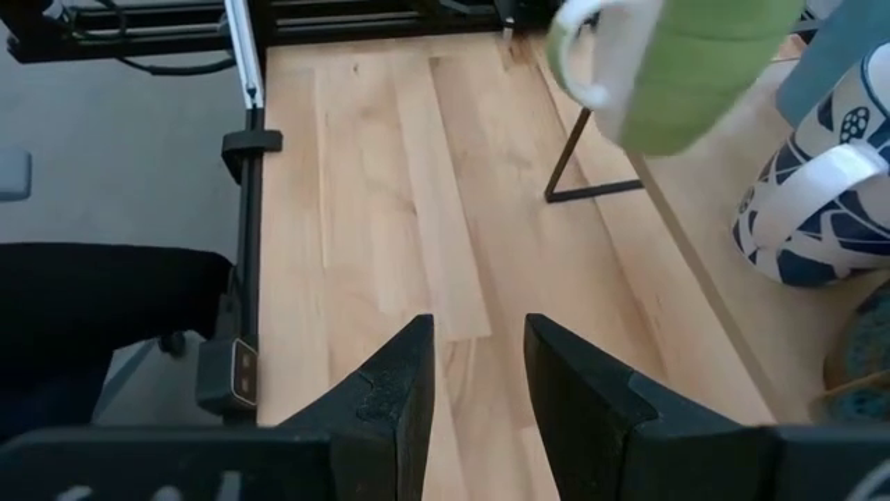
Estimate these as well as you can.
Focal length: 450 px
**Question:** If the handle at (848, 164) were mistakenly moved to exactly where the green mug at (684, 50) is, would it shift to the right or left?
**Answer:** left

**Question:** Which image direction, right or left, takes a centred tool toward the green mug at (684, 50)?
**Answer:** right

